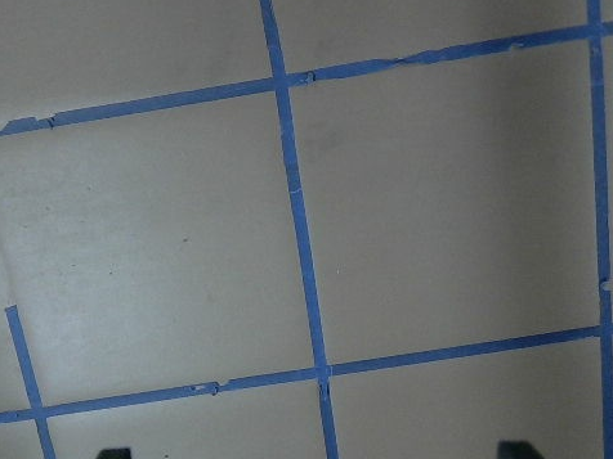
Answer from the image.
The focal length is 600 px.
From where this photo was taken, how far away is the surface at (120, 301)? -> 484mm
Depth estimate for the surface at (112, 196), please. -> 466mm
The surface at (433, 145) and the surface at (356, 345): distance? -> 174mm
